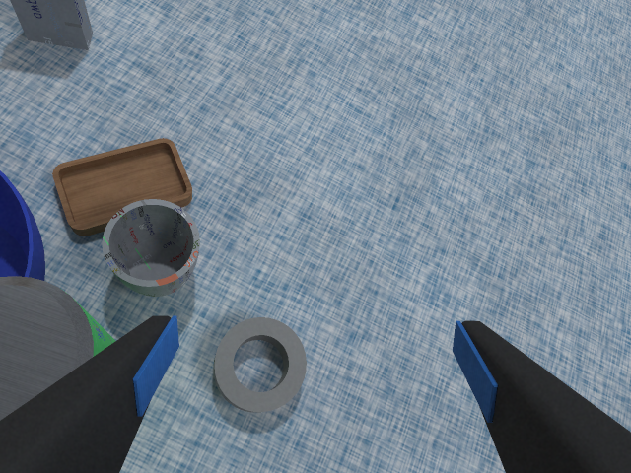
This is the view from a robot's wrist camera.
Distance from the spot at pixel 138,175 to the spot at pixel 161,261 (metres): 0.06
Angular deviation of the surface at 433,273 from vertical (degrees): 90
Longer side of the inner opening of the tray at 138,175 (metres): 0.07
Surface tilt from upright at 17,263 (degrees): 90
